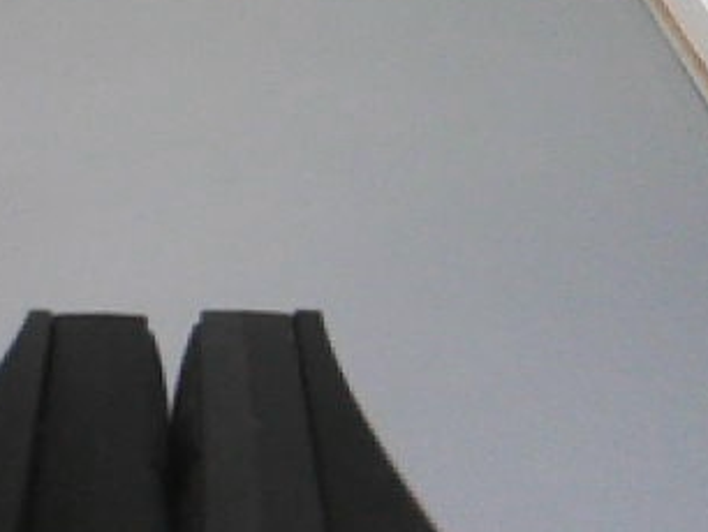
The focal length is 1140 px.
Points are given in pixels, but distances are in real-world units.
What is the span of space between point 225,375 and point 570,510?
1.075m

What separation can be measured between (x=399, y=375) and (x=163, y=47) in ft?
2.232

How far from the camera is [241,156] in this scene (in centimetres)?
149.1

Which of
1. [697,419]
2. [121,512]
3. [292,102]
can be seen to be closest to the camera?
[121,512]

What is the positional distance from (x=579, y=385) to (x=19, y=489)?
1.185 metres

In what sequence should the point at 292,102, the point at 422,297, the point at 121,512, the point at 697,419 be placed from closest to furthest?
the point at 121,512 < the point at 697,419 < the point at 422,297 < the point at 292,102

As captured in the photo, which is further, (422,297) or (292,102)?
(292,102)

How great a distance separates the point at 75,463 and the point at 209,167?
137.9cm

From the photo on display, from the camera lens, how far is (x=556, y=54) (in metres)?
1.683

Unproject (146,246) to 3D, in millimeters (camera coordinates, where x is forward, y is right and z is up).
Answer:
(1365, -245, 20)

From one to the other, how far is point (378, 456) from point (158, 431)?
22 millimetres

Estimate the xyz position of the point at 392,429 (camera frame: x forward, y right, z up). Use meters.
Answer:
(1.196, 0.035, -0.159)

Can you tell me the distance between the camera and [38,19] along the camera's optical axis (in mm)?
1706

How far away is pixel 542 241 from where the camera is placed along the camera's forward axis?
4.604 ft

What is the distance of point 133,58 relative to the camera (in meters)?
1.641

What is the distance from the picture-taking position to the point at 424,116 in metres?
1.567

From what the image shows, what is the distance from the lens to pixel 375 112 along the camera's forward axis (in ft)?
5.140

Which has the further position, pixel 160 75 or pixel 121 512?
pixel 160 75

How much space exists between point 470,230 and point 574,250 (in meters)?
0.117

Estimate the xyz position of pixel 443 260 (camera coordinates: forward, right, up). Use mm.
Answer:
(1373, 101, 8)

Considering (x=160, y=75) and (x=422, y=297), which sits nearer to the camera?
(x=422, y=297)

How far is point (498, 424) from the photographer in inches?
47.76

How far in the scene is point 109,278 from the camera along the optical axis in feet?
4.343
